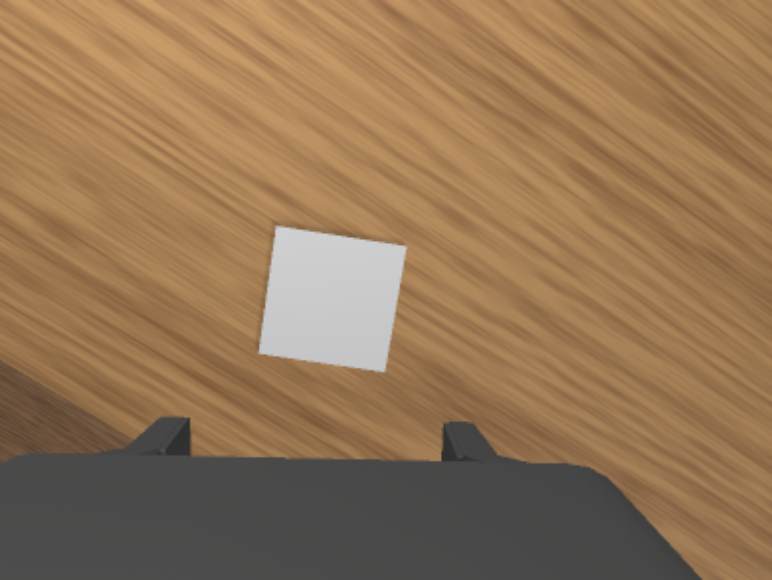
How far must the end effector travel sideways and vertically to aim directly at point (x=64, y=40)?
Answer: 17.4 cm left / 17.3 cm up
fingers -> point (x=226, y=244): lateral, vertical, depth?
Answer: 7.5 cm left / 4.3 cm up / 21.6 cm forward
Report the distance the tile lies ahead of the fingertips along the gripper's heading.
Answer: 21.5 cm
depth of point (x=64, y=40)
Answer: 35.0 cm
